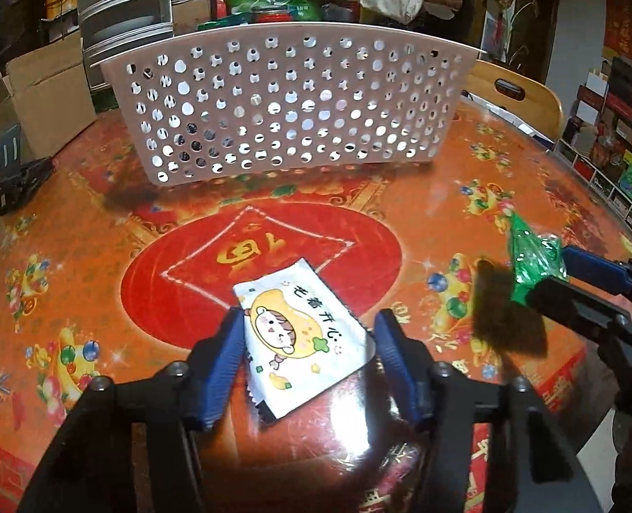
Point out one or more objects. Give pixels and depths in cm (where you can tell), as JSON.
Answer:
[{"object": "green packet", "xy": [530, 254], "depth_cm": 11.4}, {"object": "white perforated basket", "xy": [294, 100], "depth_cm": 16.2}, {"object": "black folding stand", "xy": [17, 178]}, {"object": "white snack packet", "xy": [298, 327], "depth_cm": 12.4}, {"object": "round table", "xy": [91, 273], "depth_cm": 14.8}]

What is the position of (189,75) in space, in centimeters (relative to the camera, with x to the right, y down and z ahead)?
(-7.8, -11.0, 13.1)

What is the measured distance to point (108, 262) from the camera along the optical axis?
0.156 metres

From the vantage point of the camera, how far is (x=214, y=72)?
0.439ft

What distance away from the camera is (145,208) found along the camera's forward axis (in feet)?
0.641

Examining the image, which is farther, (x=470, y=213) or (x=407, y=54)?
(x=470, y=213)

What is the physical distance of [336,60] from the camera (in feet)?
0.470

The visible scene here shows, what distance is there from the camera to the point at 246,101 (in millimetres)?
156

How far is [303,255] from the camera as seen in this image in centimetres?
16.7

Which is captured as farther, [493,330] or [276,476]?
[493,330]

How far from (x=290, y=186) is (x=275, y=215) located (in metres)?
0.038

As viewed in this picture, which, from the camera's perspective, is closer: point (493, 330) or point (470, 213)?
point (493, 330)

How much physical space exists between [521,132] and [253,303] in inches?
21.98

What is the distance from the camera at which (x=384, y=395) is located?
112 mm

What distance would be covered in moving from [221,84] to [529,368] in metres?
0.249

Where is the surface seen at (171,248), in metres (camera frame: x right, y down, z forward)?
(-0.095, -0.005, 0.167)

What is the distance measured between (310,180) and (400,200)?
0.074 m

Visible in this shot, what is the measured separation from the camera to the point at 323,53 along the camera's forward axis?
0.454 ft
